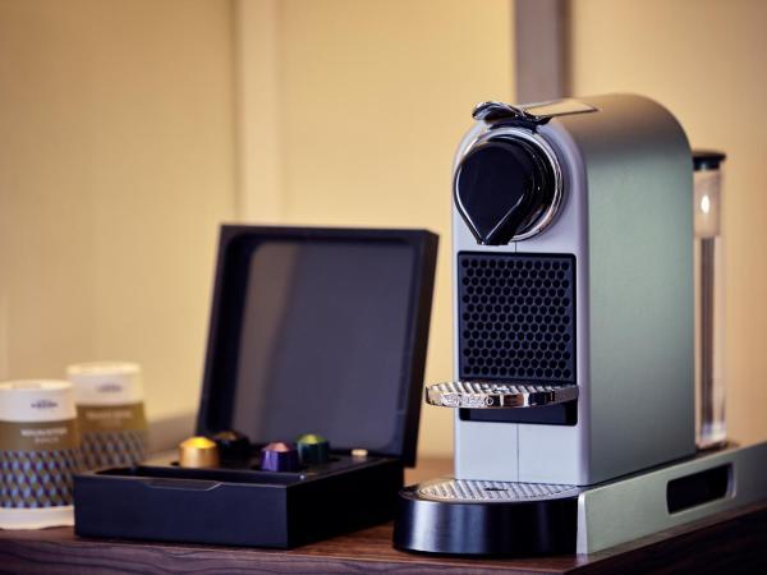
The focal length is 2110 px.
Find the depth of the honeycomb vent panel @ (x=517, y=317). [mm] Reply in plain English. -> The distance from the camera to the honeycomb vent panel @ (x=517, y=317) is 1299 millimeters.
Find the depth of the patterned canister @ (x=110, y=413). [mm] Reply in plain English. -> The distance from the camera to the patterned canister @ (x=110, y=413) is 1514 millimeters.
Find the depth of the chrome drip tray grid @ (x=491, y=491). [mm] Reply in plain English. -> The distance from the camera to the chrome drip tray grid @ (x=491, y=491) is 1279 millimeters.
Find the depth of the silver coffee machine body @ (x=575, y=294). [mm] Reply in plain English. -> The distance from the camera to the silver coffee machine body @ (x=575, y=294) is 1276 millimeters.
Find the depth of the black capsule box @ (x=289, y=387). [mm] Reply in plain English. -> The distance from the camera to the black capsule box @ (x=289, y=387) is 1543 millimeters.
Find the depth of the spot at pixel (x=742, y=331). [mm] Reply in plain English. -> The distance from the camera to the spot at pixel (x=742, y=331) is 1561 millimeters.
